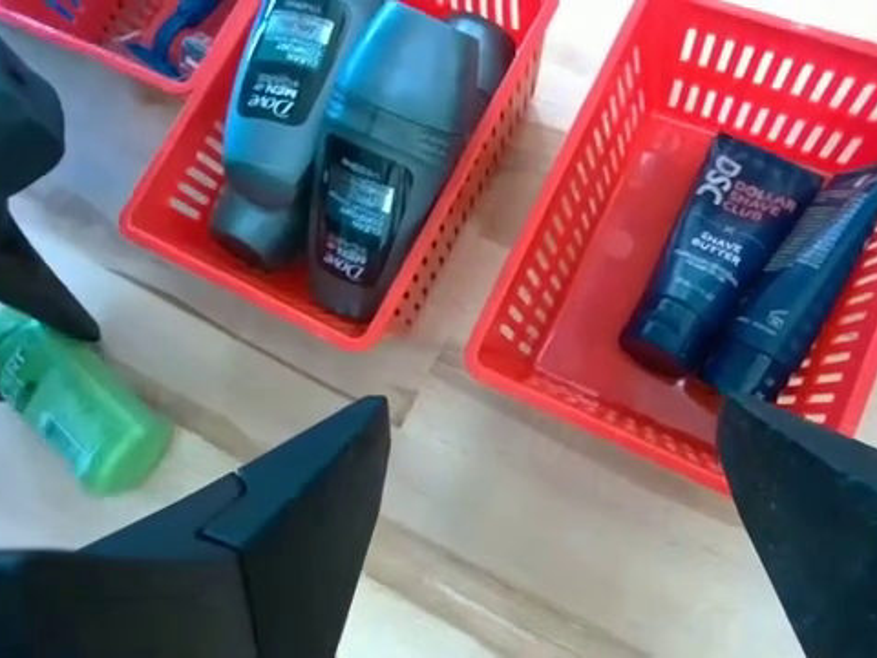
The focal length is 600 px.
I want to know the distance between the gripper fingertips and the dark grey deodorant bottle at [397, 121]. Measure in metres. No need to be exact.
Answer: 0.12
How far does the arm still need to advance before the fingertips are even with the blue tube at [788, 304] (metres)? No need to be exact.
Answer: 0.10
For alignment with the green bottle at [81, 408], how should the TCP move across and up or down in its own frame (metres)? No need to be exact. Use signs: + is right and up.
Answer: [-0.18, -0.06]
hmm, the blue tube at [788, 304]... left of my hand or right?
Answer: right
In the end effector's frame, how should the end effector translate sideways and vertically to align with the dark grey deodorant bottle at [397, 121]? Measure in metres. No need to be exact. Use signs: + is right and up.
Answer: [-0.05, 0.05]
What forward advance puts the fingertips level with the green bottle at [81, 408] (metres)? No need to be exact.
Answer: 0.12
